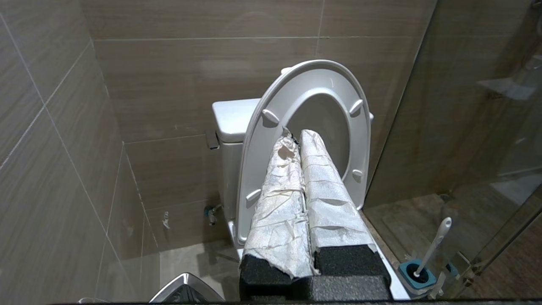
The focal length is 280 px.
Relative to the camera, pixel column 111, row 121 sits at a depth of 750 mm.
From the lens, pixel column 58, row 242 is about 390 mm away.
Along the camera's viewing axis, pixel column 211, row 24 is 732 mm out.
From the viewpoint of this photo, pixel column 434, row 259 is 982 mm away.
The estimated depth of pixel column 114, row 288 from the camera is 590 mm.
